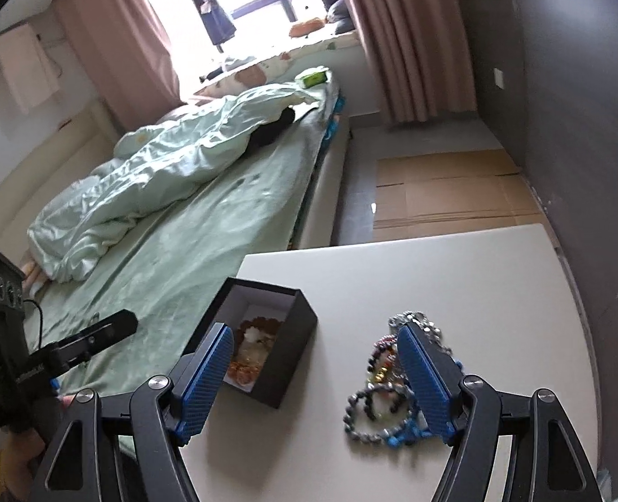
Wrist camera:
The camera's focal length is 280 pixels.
camera range to pixel (518, 159):
91.4 cm.
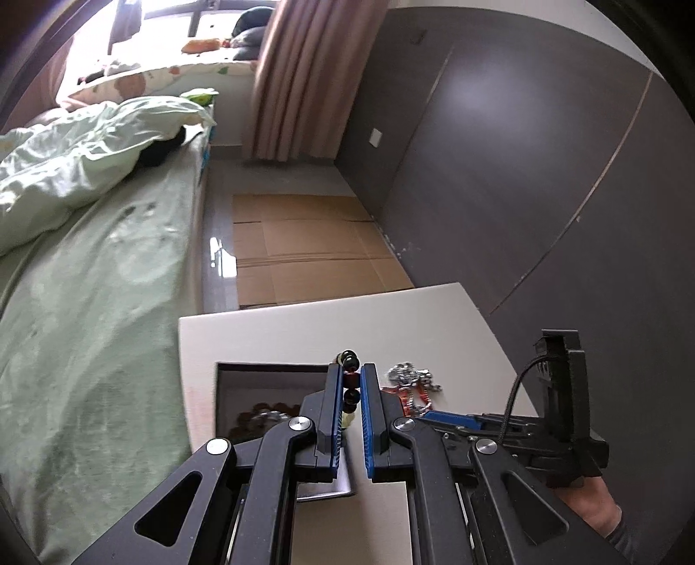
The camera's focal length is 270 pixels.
camera range to pixel (169, 129):
43.1 cm.
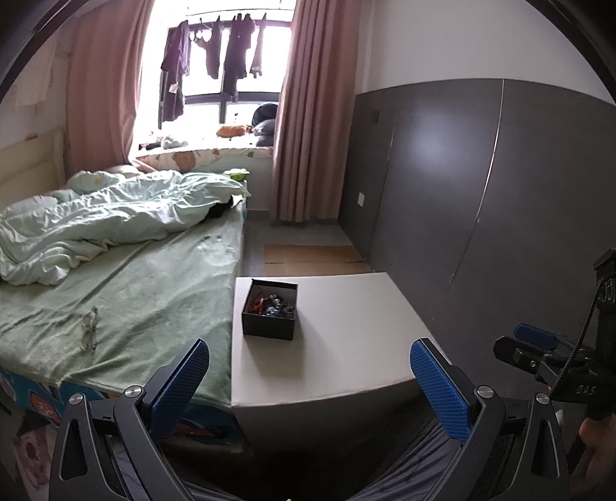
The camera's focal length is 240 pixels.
camera range to pixel (404, 216):
118.8 cm.
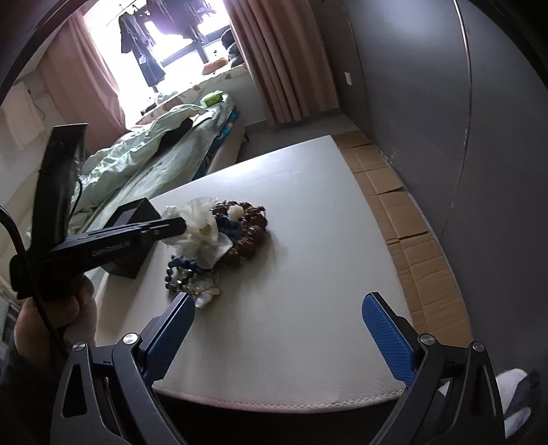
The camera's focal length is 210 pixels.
camera range to pixel (451, 304):
43.5 cm.
